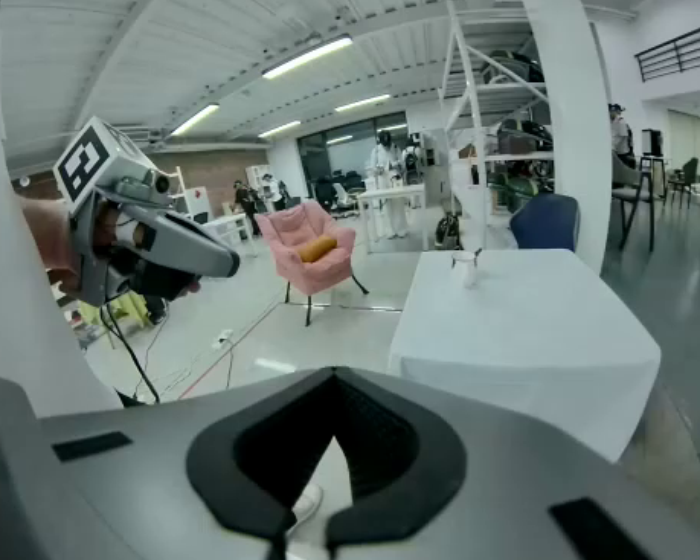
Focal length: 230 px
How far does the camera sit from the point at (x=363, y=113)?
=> 4.79 metres.
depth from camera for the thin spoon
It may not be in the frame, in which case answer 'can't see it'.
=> can't see it
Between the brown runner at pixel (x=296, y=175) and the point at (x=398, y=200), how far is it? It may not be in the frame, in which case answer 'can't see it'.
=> can't see it
